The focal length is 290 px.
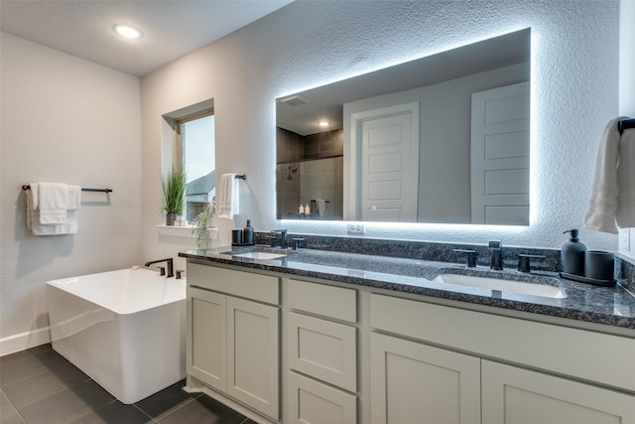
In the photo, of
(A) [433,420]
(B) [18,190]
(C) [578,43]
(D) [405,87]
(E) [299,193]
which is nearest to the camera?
(A) [433,420]

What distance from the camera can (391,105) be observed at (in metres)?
1.71

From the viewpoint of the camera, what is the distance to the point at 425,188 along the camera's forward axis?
5.25 feet

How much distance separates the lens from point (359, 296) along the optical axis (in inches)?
46.6

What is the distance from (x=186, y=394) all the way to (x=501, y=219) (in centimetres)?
207

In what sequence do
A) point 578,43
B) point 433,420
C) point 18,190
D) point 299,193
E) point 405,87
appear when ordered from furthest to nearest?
point 18,190, point 299,193, point 405,87, point 578,43, point 433,420

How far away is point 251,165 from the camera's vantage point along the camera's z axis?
235 cm

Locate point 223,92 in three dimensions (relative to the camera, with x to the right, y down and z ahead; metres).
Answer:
(-0.80, -1.02, 2.52)

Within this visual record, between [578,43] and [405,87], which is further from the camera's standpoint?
[405,87]

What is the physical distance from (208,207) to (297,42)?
1625 mm

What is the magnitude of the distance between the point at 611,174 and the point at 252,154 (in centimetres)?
205

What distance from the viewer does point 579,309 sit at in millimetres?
798

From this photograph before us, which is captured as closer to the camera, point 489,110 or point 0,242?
point 489,110

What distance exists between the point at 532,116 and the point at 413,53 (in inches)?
27.5

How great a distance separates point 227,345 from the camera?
163cm

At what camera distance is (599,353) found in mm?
782

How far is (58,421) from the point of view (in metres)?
1.59

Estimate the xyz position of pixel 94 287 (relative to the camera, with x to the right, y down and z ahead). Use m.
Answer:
(-2.01, 0.68, 2.65)

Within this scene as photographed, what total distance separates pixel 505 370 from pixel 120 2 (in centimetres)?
301

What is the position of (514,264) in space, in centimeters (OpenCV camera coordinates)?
(89, 24, 133)

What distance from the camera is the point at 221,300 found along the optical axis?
1.66m

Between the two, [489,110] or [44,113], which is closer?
[489,110]

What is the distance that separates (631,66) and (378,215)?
3.83ft
